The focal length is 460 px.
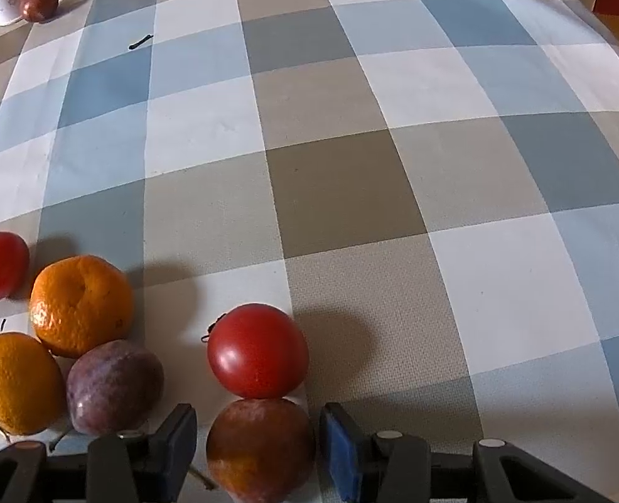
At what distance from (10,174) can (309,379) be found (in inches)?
8.70

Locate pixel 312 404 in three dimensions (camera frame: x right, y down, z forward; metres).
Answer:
(0.002, 0.056, 0.167)

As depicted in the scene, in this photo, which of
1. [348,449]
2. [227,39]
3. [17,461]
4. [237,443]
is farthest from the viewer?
[227,39]

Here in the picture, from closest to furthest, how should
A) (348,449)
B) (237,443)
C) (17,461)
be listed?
1. (17,461)
2. (348,449)
3. (237,443)

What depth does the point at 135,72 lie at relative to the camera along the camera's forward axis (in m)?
0.277

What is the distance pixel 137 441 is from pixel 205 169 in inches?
6.28

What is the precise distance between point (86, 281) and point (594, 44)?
1.132 feet

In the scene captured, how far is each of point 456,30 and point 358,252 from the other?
7.16 inches

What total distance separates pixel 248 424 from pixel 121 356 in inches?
2.31

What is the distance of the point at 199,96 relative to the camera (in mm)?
256

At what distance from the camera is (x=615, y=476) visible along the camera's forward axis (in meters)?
0.141

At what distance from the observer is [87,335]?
16.0 centimetres

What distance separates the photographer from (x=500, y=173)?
214 mm

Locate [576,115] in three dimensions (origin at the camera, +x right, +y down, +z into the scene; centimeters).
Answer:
(15.5, -8.1, 23.2)

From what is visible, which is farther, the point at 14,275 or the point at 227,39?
the point at 227,39

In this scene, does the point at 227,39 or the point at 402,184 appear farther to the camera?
the point at 227,39

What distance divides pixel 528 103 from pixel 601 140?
47mm

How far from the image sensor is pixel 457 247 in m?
0.196

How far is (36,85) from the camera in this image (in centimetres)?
28.9

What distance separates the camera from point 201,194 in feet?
0.722

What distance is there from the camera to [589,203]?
0.203 meters

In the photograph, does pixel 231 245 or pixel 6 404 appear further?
pixel 231 245

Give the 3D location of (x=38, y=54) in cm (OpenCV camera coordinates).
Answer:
(-21.4, -16.8, 31.3)
